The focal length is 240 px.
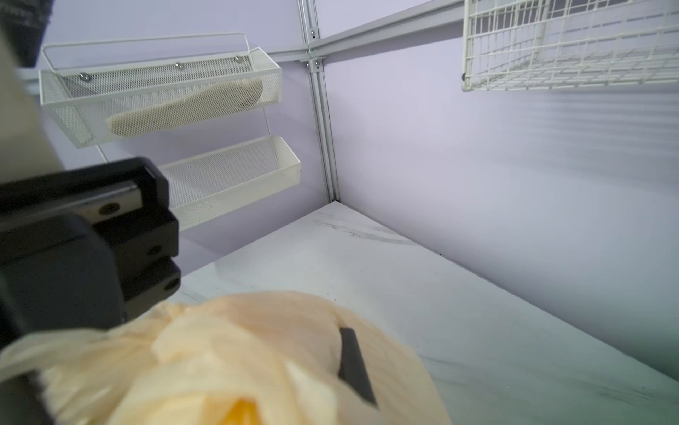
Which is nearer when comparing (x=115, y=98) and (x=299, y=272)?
(x=115, y=98)

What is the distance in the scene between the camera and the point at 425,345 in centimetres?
33.7

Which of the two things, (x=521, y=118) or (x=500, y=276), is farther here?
(x=500, y=276)

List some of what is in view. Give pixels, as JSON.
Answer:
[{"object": "bag", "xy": [256, 349]}]

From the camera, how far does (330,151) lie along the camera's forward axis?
71.6 cm

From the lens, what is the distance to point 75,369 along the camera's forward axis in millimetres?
57

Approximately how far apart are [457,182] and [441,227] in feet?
0.328

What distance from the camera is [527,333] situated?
1.088 ft

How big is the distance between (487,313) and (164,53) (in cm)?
70.6

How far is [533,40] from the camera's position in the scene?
25.9 cm

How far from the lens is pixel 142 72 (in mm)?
433

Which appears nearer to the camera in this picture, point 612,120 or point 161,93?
point 612,120

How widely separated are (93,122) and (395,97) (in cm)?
48.4

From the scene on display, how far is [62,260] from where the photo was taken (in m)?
0.063

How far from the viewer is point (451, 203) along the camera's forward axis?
0.446m

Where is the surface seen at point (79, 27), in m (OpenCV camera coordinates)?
(-0.416, -0.271, 0.385)

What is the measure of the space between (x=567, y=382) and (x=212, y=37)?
2.506 feet

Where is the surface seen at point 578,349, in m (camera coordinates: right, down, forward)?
(0.312, 0.173, 0.306)
